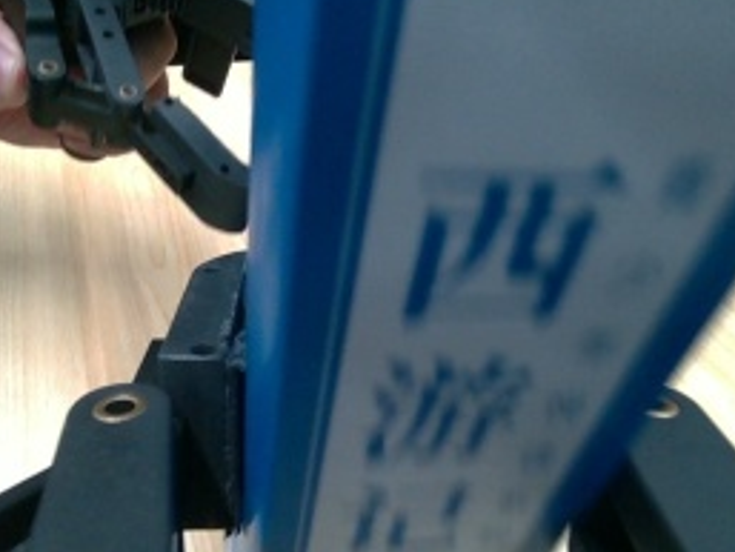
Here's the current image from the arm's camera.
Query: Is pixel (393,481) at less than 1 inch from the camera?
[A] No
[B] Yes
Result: [A]
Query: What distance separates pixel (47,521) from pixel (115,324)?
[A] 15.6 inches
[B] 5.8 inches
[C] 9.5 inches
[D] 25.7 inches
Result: [C]
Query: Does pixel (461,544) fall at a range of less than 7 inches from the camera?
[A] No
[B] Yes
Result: [B]
